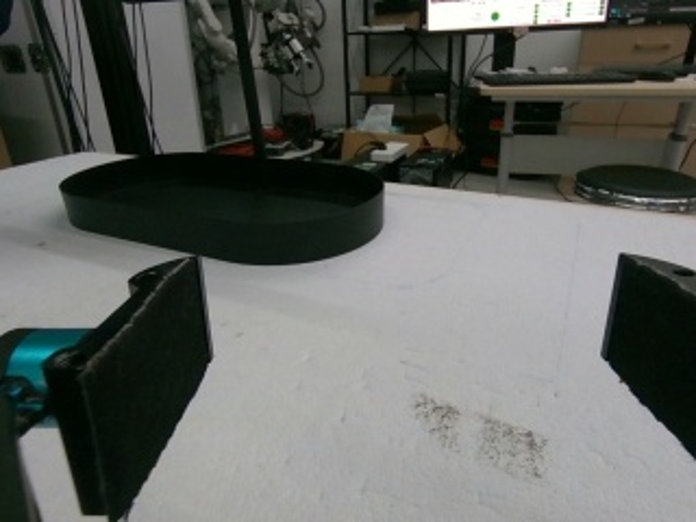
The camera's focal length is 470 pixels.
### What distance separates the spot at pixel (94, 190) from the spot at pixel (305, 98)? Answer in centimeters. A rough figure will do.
304 centimeters

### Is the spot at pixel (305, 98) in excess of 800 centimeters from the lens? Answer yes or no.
no

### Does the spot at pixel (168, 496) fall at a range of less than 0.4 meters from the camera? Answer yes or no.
yes

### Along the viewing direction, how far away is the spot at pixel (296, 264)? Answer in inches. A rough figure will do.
12 inches

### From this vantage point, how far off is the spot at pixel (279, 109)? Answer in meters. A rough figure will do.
3.40 meters

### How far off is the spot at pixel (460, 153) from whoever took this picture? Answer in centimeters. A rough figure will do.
289 centimeters

